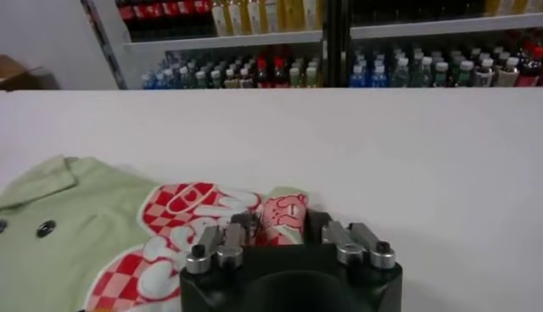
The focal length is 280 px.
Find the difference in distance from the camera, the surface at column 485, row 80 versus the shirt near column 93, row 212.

About 0.741 m

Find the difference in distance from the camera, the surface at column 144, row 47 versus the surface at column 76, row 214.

About 0.988 m

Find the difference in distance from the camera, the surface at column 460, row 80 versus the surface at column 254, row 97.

About 0.597 m

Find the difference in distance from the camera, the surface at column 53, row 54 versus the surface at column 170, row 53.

About 0.655 m

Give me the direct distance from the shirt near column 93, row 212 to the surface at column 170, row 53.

About 1.454 m

